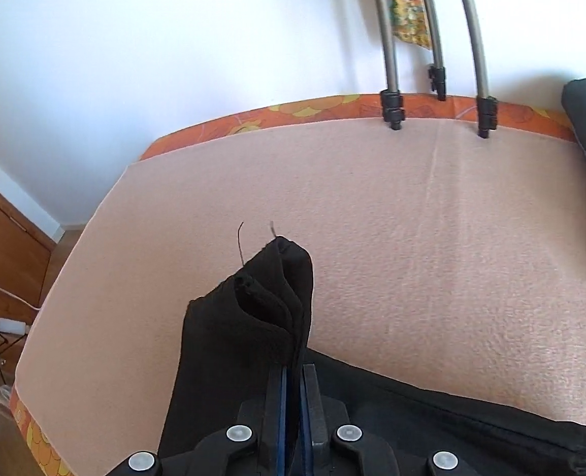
- Would the surface at column 20, row 226 be more than 3000 millimetres from the camera in this shot?
[A] Yes
[B] No
- [B]
- Would the surface at column 473, row 308 be more than 100 millimetres from the camera in this shot?
[A] Yes
[B] No
- [A]
- Would the surface at column 295, row 228 be more than 600 millimetres from the camera in this shot?
[A] No
[B] Yes
- [A]
- Would the surface at column 484, row 414 be more than 200 millimetres from the camera in this shot?
[A] No
[B] Yes
- [A]
- Would the surface at column 273, row 309 be more than 57 millimetres from the camera in this shot?
[A] Yes
[B] No
- [A]
- Would the surface at column 470, row 205 be more than 100 millimetres from the camera in this shot?
[A] No
[B] Yes
- [B]
- distance from camera to the surface at column 340, row 143?
[A] 1238 millimetres
[B] 671 millimetres
[C] 364 millimetres
- [C]
